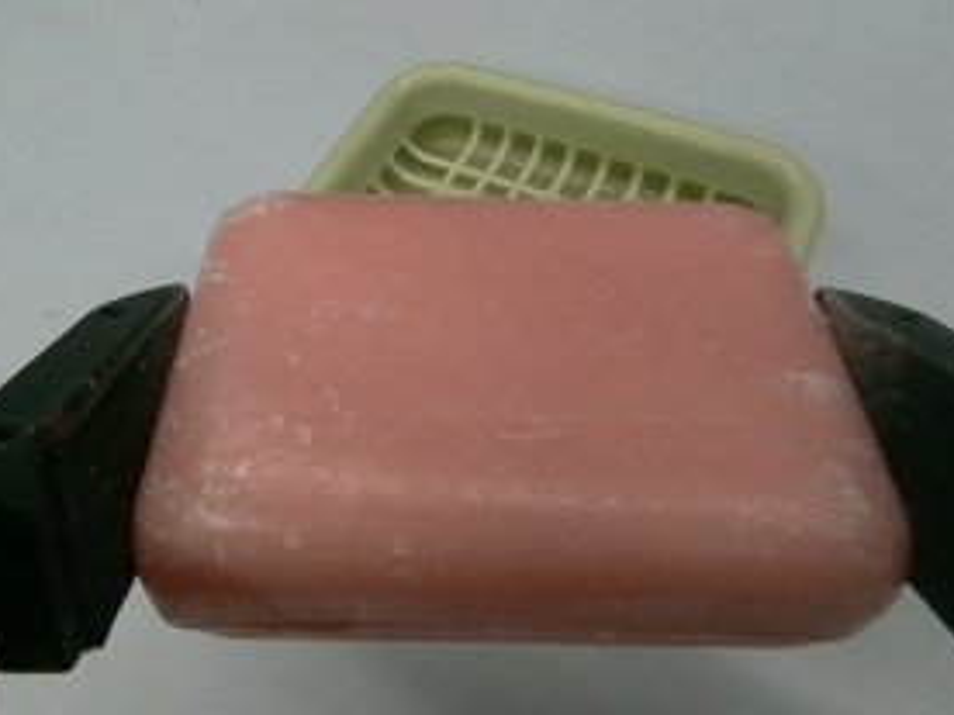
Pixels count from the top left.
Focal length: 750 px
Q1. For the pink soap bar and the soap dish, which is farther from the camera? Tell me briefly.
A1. The soap dish.

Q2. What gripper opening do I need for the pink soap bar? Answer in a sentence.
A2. I'd say 0.072 metres.

